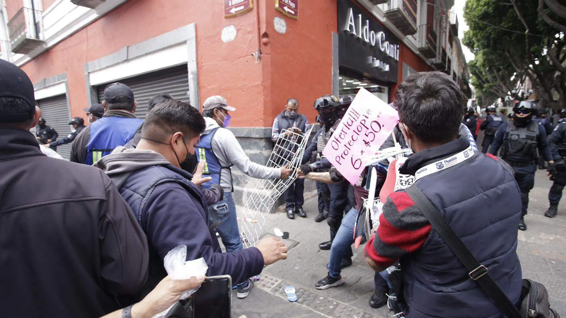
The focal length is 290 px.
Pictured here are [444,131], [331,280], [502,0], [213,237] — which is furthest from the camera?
[502,0]

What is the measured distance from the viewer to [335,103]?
11.0 feet

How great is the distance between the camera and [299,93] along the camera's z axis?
5723 millimetres

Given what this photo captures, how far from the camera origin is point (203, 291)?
1061 mm

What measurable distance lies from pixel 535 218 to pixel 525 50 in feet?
46.6

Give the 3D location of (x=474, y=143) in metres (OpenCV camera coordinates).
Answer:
(1.63, -0.14, 2.44)

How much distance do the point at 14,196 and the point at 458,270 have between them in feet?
5.07

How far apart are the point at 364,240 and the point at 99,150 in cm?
274

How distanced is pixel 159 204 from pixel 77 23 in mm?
10712

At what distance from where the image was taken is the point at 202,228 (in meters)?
1.23

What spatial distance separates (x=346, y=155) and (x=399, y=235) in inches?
50.3

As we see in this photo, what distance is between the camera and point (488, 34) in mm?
14516

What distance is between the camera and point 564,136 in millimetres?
4812

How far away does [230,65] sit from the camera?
534 cm

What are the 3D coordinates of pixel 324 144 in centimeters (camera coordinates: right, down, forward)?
(51, -18, 357)

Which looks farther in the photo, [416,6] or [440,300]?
[416,6]

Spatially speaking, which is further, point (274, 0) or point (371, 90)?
point (371, 90)

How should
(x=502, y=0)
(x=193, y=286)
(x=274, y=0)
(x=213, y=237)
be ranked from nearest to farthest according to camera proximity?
(x=193, y=286)
(x=213, y=237)
(x=274, y=0)
(x=502, y=0)

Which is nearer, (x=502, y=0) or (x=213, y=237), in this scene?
(x=213, y=237)

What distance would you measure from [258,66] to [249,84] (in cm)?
37

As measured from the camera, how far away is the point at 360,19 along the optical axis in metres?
7.61

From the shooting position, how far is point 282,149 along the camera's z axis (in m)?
4.30

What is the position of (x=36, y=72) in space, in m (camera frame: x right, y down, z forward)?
(-10.35, -3.64, 12.02)
